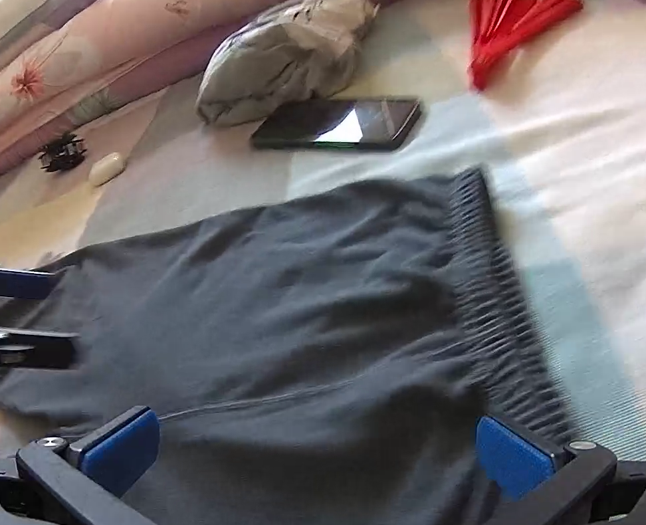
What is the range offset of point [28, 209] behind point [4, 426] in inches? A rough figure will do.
13 inches.
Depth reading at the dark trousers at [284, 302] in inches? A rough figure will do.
11 inches.
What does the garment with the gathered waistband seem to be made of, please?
It seems to be made of soft, stretchy fabric.
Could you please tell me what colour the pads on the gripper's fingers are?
They are blue.
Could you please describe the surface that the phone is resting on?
The phone is resting on a pale, multicoloured checked cloth that looks like a bed sheet.
